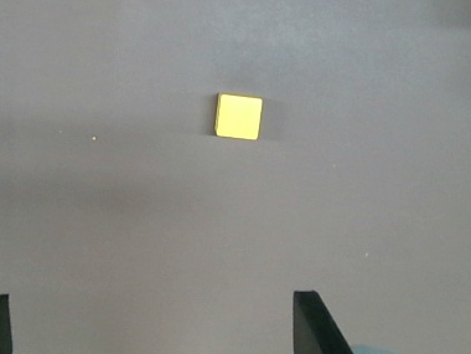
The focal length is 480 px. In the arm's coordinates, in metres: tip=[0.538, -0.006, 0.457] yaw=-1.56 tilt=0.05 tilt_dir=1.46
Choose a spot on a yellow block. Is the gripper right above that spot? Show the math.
Yellow block: pixel (237, 111)
Where the gripper would land: (189, 133)
Offset right in the picture ≈ 0.058 m
Offset up in the picture ≈ 0.032 m
Picture right, in the arm's axes = (cos(yaw), sin(yaw)) = (cos(-1.56), sin(-1.56)) = (0.011, -1.000)
Picture up, in the arm's axes = (-sin(yaw), cos(yaw)) = (1.000, 0.011)
Move = offset right × picture right + offset up × picture up = 0.058 × (0.011, -1.000) + 0.032 × (1.000, 0.011) = (0.033, -0.058) m
Target = tip + move = (0.538, -0.006) + (0.033, -0.058) = (0.571, -0.064) m
Distance to move = √(0.033² + (-0.058)²) = 0.067 m
Lined up (within 0.02 m)? 0.067 ≥ 0.02, so no
